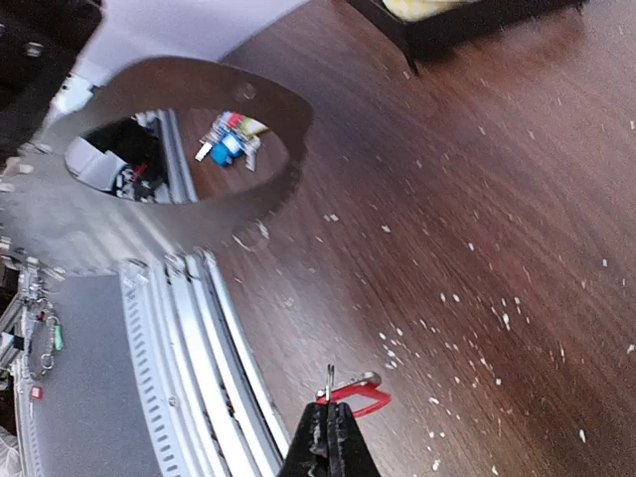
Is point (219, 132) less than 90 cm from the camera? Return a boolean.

true

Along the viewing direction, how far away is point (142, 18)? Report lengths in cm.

I'd say 49.7 cm.

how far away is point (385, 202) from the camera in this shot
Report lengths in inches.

It's 11.4 in away.

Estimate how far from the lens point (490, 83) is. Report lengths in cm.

Somewhere near 29.7 cm.

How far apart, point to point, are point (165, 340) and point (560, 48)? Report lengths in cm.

Roughly 54.9 cm.

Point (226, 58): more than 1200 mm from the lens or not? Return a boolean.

false

